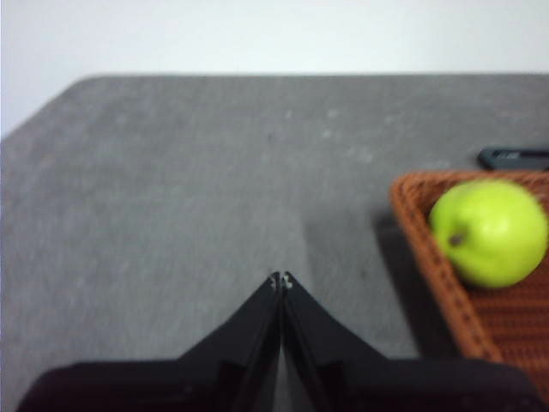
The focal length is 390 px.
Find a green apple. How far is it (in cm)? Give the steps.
Location: (489, 223)
Edge pixels: (459, 185), (526, 275)
Apparent size = √((526 - 459)² + (275 - 185)²) = 112 px
Actual size ≈ 6.9 cm
Distance from the camera = focal length × actual size / apparent size = 390 × 6.9 / 112 = 24.0 cm
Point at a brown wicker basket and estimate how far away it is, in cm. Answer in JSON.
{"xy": [500, 325], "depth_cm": 24.8}
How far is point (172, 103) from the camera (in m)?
0.599
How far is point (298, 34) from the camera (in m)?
0.689
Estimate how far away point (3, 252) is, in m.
0.321
